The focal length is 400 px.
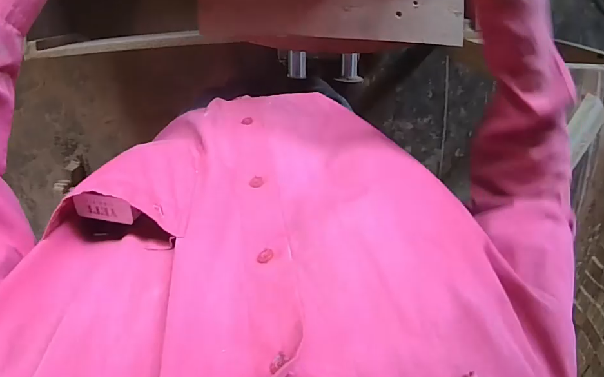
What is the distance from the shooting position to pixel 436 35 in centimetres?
45.7

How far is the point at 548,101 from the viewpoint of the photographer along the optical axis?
0.33 metres

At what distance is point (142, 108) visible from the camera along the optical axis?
1480 mm

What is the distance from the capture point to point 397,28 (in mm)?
448

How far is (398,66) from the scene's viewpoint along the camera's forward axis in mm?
1430

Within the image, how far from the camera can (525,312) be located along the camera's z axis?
258mm

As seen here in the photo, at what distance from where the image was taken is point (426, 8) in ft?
1.44

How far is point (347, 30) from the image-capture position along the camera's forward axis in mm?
449

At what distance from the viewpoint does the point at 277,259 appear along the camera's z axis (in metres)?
0.26
